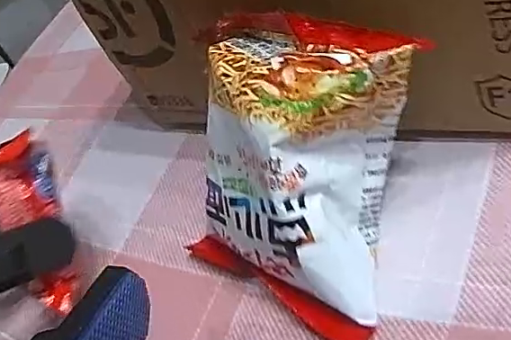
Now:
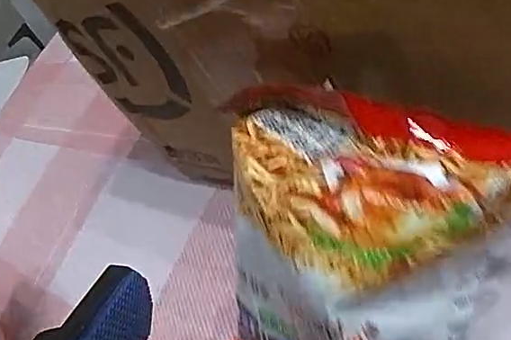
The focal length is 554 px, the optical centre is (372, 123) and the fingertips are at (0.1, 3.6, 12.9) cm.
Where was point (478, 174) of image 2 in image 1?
[371, 55]
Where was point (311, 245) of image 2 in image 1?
[260, 104]
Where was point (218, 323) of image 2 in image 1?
[190, 230]
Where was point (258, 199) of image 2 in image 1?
[226, 85]
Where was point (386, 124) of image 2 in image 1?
[315, 36]
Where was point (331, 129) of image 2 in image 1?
[278, 45]
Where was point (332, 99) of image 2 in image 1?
[279, 22]
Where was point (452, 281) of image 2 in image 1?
[362, 150]
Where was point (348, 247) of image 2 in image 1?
[284, 102]
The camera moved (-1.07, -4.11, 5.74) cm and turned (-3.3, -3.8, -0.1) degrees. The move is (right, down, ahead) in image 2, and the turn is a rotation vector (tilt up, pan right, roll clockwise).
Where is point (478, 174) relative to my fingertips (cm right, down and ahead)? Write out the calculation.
Match in image 1: (371, 55)
Lens distortion: small
With the camera's turn undone = (371, 55) rotated by (3.3, 3.8, 0.1) degrees = (408, 22)
Disparity in y = 22 − 174 = -152 px
Pixels from centre = 22 − 123 = -101 px
Depth = (focal length × move down − pixels from centre × move ahead) ÷ disparity = (554 × (-4.11) − (-101) × 5.74) ÷ (-152) = (-2276.94 − (-579.74)) ÷ (-152) = -1697.2 ÷ (-152) = 11.2 cm
Right of the camera = (x − centre x) × depth ÷ focal length = (478 − 372) × 11.2 ÷ 554 = 2.1 cm
Down from the camera = (y − centre y) × depth ÷ focal length = (174 − 123) × 11.2 ÷ 554 = 1.0 cm
Offset = (right, down, depth) − fingertips = (2.1, 1.0, 11.2) − (0.1, 3.6, 12.9) = (2.0, -2.6, -1.7) cm
If I closed now, would that point be between the fingertips? no
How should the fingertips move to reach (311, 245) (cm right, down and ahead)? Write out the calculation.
Match in image 1: (260, 104)
Lens distortion: small
With the camera's turn undone = (260, 104) rotated by (3.3, 3.8, 0.1) degrees = (298, 72)
Disparity in y = 72 − 245 = -173 px
Pixels from centre = 72 − 123 = -51 px
Depth = (focal length × move down − pixels from centre × move ahead) ÷ disparity = (554 × (-4.11) − (-51) × 5.74) ÷ (-173) = (-2276.94 − (-292.74)) ÷ (-173) = -1984.2 ÷ (-173) = 11.5 cm
Right of the camera = (x − centre x) × depth ÷ focal length = (311 − 372) × 11.5 ÷ 554 = -1.3 cm
Down from the camera = (y − centre y) × depth ÷ focal length = (245 − 123) × 11.5 ÷ 554 = 2.5 cm
Offset = (right, down, depth) − fingertips = (-1.3, 2.5, 11.5) − (0.1, 3.6, 12.9) = (-1.4, -1.1, -1.4) cm
If I closed now, would that point be between the fingertips? maybe
